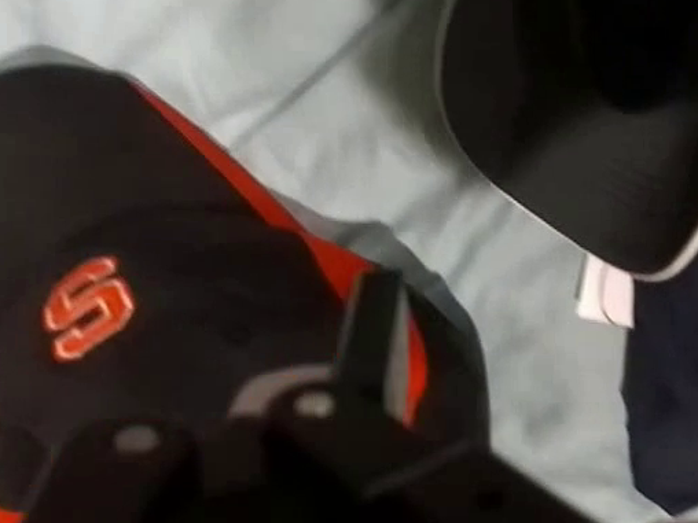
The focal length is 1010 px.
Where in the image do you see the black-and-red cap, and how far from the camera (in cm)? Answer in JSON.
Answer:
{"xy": [22, 195], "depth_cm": 40.7}

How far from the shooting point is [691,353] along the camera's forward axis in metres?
0.37

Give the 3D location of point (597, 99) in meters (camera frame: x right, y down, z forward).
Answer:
(0.094, -0.062, 0.372)

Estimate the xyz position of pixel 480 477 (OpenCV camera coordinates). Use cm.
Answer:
(1.2, 2.0, 9.5)

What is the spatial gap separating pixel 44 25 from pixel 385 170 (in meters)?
0.16

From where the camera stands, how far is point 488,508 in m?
0.09

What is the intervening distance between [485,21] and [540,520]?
12.30 inches

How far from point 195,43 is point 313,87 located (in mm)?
53

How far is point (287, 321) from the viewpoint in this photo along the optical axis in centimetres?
35.8

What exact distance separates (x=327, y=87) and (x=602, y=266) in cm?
13.7

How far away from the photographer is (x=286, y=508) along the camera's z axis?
0.12 meters

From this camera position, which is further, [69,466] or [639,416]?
[639,416]

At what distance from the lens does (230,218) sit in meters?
0.41

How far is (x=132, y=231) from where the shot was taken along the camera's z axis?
0.40 metres

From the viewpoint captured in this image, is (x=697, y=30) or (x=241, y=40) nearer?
(x=697, y=30)

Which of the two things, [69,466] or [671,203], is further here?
[671,203]

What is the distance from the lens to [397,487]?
3.74 inches

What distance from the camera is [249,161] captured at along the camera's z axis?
1.467 ft
